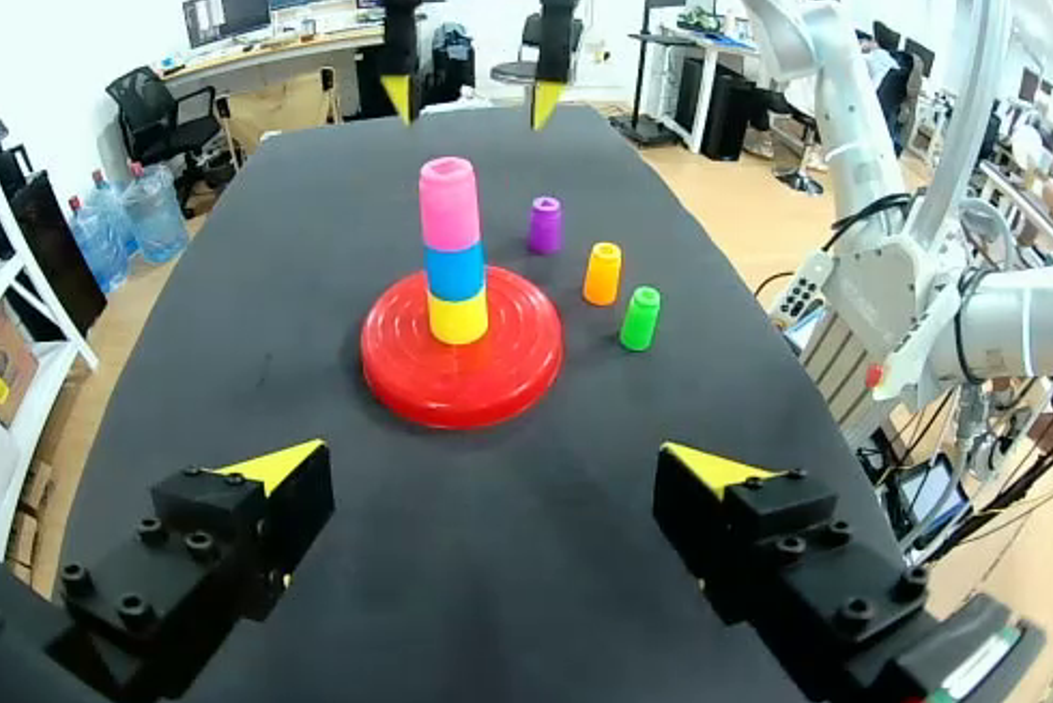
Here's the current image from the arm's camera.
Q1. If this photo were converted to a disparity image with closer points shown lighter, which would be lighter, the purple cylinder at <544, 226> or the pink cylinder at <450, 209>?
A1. The pink cylinder.

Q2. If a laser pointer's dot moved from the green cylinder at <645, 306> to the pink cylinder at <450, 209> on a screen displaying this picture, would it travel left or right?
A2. Left.

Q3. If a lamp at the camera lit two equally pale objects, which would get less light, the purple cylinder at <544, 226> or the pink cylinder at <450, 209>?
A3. The purple cylinder.

